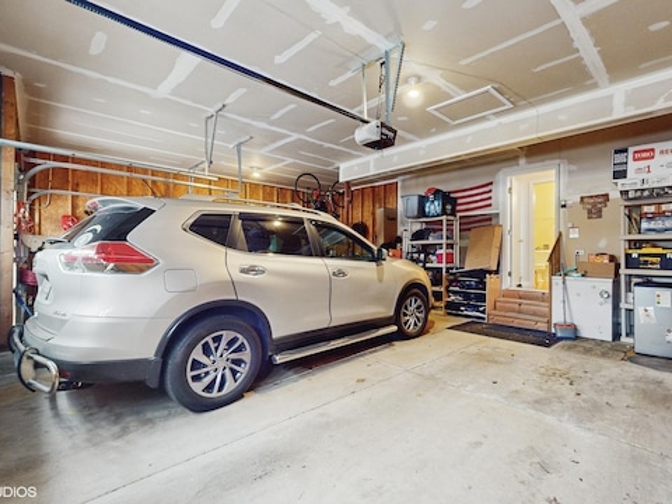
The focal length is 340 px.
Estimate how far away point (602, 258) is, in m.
4.438
